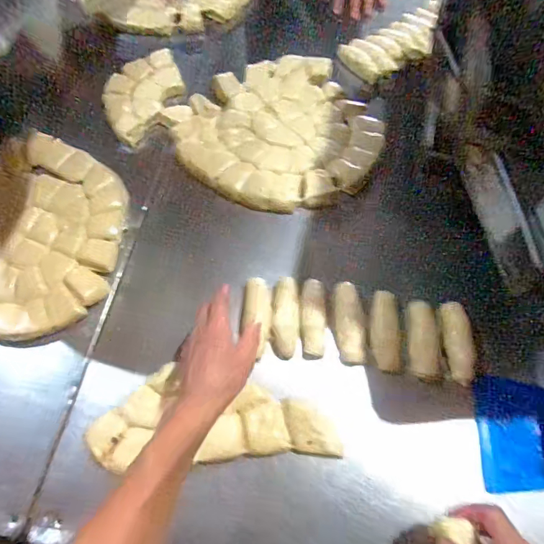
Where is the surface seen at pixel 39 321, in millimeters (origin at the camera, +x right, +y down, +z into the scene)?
(-314, 67, 571)

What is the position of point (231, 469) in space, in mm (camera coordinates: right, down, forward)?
(-47, 230, 493)

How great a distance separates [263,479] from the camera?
495 mm

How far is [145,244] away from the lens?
642mm

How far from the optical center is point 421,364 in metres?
0.525

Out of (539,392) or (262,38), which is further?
(262,38)

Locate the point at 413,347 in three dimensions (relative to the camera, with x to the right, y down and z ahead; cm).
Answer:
(17.7, 9.4, 52.9)

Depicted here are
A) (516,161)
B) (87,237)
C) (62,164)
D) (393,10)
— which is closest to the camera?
(516,161)

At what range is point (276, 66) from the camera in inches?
29.74

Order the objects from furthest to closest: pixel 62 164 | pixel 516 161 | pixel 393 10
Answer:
pixel 393 10, pixel 62 164, pixel 516 161

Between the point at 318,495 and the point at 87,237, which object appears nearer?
the point at 318,495

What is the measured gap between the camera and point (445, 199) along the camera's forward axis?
1.741ft

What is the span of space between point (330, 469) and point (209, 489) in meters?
0.141

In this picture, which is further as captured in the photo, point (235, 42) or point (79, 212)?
point (235, 42)

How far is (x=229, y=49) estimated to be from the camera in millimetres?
812

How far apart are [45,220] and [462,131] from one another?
1.934ft

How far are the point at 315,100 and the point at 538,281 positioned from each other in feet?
1.435

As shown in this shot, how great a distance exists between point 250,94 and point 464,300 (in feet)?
1.591

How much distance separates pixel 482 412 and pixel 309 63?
0.635 m

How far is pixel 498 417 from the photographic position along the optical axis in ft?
1.642

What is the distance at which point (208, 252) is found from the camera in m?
0.643

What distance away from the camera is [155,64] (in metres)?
0.779

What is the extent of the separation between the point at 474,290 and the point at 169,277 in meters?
0.421
